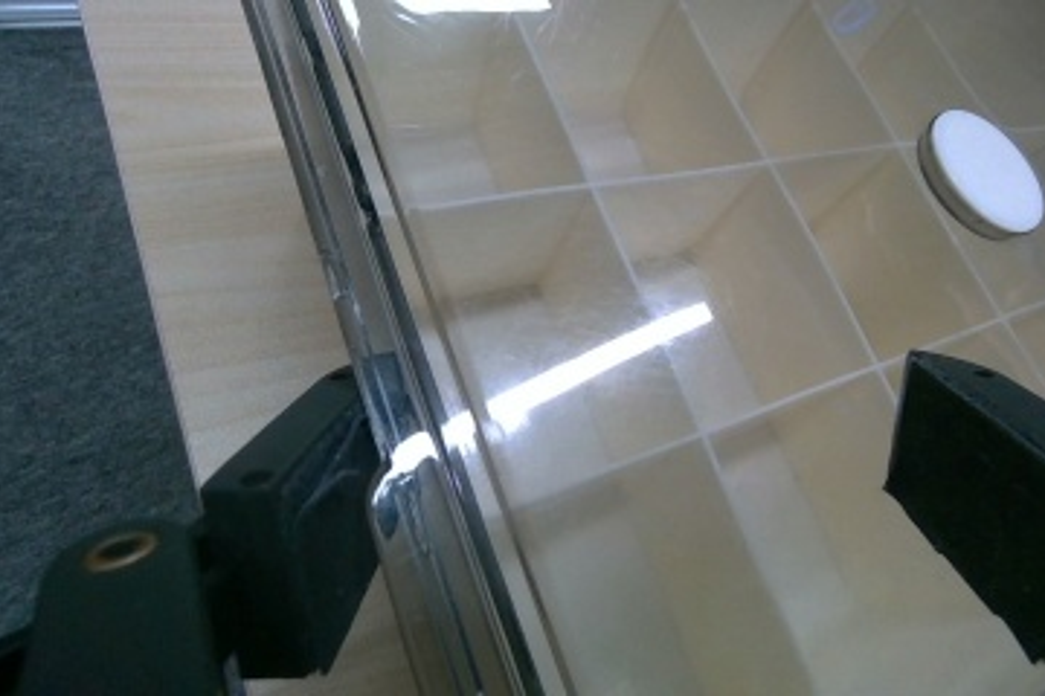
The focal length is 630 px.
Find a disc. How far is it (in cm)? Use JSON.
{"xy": [982, 172], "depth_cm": 14.6}
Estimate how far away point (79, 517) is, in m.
0.652
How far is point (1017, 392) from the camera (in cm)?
8.2
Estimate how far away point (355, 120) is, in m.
0.079
